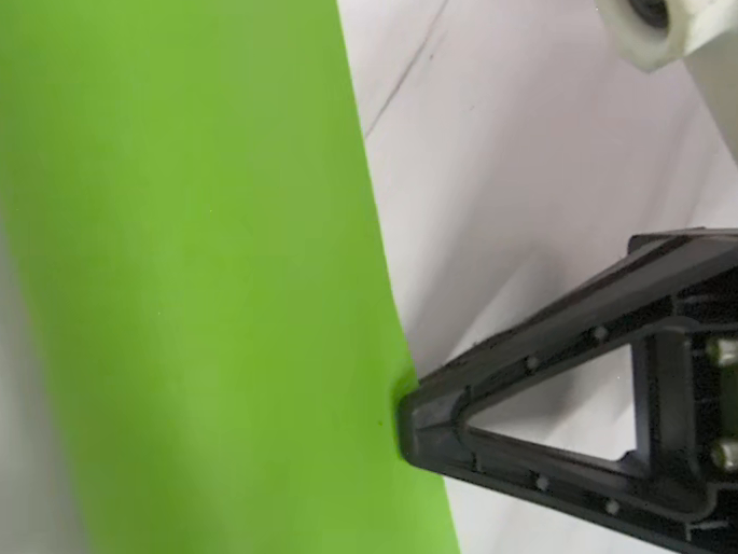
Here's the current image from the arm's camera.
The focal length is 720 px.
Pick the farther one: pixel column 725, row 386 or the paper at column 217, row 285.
pixel column 725, row 386

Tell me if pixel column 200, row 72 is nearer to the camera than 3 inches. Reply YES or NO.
NO

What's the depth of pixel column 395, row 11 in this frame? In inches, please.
approx. 6.8 inches

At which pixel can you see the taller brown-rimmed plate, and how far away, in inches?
no taller brown-rimmed plate visible

